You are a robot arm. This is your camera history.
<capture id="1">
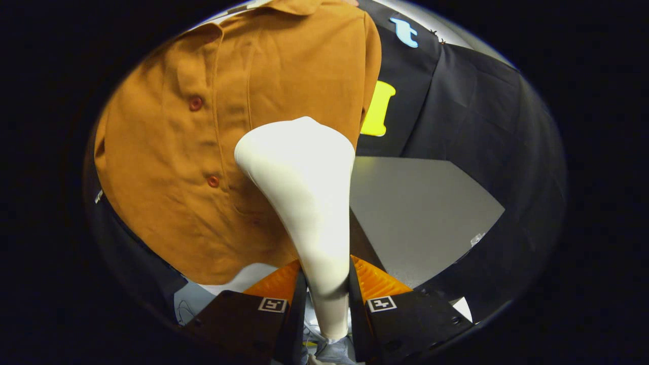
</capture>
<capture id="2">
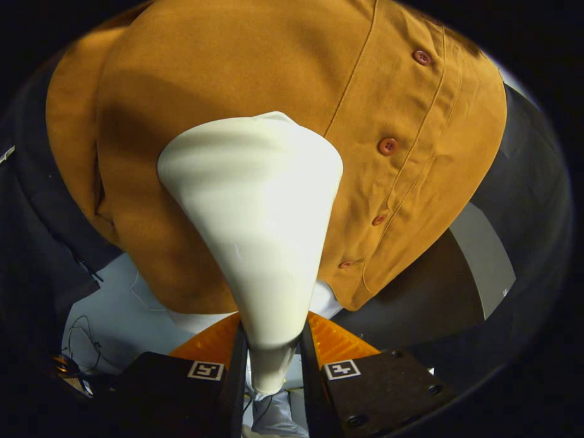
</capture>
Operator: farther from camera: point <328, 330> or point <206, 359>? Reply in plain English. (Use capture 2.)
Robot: Between point <328, 330> and point <206, 359>, the greater distance from the camera belongs to point <328, 330>.
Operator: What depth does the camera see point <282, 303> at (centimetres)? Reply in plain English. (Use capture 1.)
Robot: The camera is separated from point <282, 303> by 6.4 centimetres.
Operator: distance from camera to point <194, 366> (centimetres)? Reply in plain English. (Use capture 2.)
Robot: The range from the camera to point <194, 366> is 5.6 centimetres.
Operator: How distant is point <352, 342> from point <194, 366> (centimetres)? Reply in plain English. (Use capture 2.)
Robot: distance from point <194, 366> to point <352, 342> is roughly 7.9 centimetres
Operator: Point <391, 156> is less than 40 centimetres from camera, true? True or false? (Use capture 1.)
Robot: False.
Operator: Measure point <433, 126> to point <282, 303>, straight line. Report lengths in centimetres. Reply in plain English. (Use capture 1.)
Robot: distance from point <433, 126> to point <282, 303> is roughly 110.7 centimetres
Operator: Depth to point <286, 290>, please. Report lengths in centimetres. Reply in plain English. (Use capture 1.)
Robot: Measured from the camera, point <286, 290> is 8.4 centimetres away.
